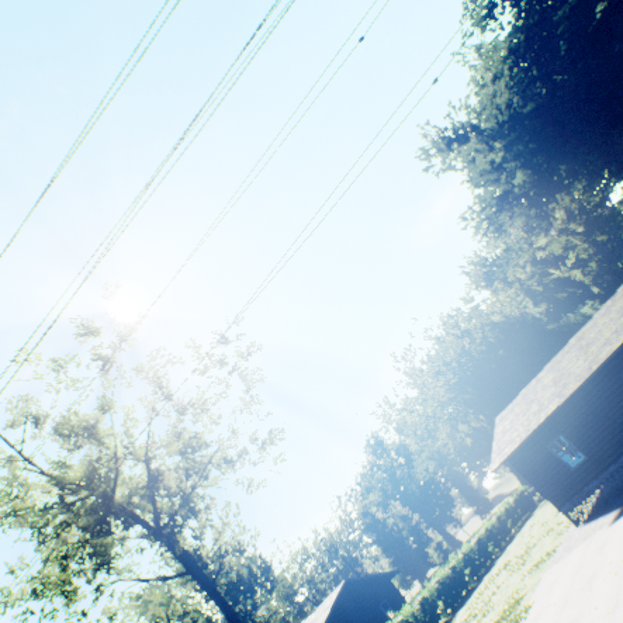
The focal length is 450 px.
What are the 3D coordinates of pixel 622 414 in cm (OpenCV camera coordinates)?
(1439, 481, 1985)

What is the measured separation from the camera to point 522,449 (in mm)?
22654

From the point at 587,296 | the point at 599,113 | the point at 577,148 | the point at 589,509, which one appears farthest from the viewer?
the point at 587,296

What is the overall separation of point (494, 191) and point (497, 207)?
5.22 ft

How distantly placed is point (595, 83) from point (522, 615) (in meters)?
38.1

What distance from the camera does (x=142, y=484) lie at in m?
21.5

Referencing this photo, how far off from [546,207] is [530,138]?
6.82 m

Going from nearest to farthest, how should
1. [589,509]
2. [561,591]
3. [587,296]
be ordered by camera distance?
[561,591] < [589,509] < [587,296]

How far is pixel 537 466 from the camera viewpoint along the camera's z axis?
2214 centimetres

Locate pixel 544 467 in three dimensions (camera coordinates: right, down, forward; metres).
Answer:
(11.93, 8.03, 21.92)

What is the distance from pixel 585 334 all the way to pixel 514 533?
25858 millimetres

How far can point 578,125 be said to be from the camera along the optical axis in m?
39.9

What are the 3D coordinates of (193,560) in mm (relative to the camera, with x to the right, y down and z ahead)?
(-6486, 13812, 24282)

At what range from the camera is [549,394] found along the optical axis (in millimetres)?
22554

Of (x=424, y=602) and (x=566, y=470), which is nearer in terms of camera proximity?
(x=566, y=470)

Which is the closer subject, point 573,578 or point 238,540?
point 573,578

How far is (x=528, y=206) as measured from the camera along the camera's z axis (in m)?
39.5

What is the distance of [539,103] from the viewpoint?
39.0 meters

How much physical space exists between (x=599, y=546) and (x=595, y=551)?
330 millimetres

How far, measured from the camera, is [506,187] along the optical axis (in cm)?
4423

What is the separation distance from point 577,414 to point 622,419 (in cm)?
186

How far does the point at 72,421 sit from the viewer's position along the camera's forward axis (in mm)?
21830

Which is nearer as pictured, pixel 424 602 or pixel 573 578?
pixel 573 578
